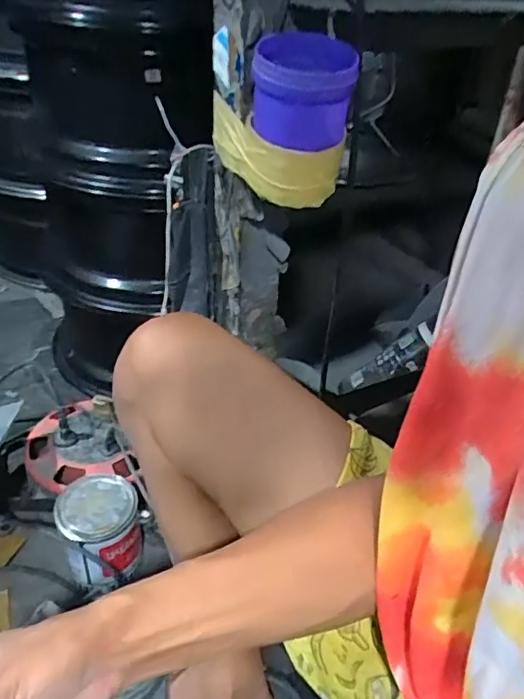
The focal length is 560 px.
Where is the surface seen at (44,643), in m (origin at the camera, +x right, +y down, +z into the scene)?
(-0.125, 0.169, 0.321)

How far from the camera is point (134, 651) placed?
13.51 inches

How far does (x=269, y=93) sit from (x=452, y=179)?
130.9 centimetres

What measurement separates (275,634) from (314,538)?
0.221ft

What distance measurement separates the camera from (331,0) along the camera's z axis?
0.446 metres

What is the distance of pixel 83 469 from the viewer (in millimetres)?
824

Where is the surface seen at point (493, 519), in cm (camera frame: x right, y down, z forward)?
(12.1, 8.9, 29.2)

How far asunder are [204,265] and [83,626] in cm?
36.8

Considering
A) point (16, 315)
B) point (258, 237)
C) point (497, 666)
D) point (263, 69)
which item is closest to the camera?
point (497, 666)

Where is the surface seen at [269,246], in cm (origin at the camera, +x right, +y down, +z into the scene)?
(0.7, -10.3, 56.1)

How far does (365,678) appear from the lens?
0.435 metres

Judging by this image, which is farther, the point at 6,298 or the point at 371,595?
the point at 6,298

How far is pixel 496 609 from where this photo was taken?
270 mm

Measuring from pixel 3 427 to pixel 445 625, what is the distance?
0.616 metres

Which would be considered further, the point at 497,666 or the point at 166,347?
the point at 166,347

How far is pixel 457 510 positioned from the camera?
1.026ft

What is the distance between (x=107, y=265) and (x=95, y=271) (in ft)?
0.083

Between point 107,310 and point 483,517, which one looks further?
point 107,310

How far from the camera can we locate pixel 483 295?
271 millimetres

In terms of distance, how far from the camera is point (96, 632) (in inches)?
13.09

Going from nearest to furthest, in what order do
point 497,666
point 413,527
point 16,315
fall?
point 497,666
point 413,527
point 16,315

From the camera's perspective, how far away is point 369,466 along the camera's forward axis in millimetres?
472

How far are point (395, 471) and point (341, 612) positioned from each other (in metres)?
0.114
